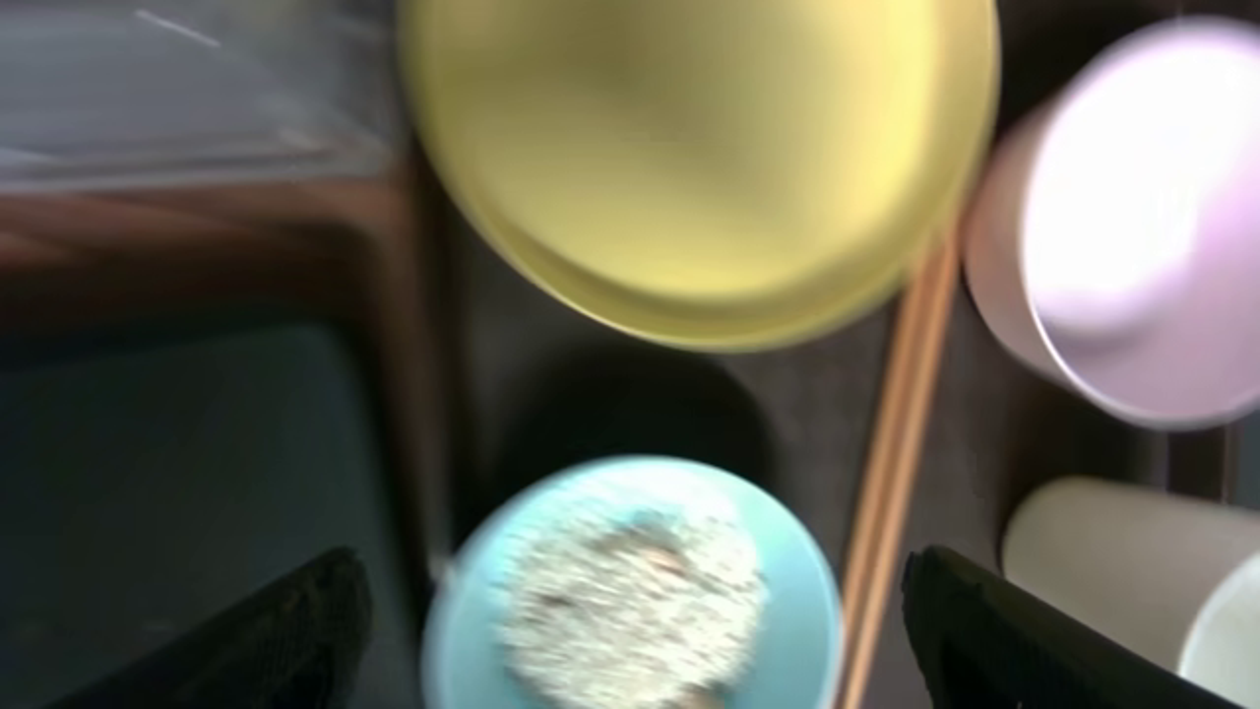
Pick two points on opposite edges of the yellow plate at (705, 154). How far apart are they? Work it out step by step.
Actual size ~ 17.5 cm
Edges: (441, 175), (971, 175)
Apparent size = 971 - 441 = 530 px
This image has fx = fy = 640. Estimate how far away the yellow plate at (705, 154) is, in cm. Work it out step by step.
Depth = focal length * actual size / apparent size = 640 * 17.5 / 530 = 21.1 cm
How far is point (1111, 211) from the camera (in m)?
0.237
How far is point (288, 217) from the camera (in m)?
0.209
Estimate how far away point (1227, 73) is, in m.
0.201
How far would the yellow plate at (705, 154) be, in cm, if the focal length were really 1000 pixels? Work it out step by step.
Depth = focal length * actual size / apparent size = 1000 * 17.5 / 530 = 33.0 cm
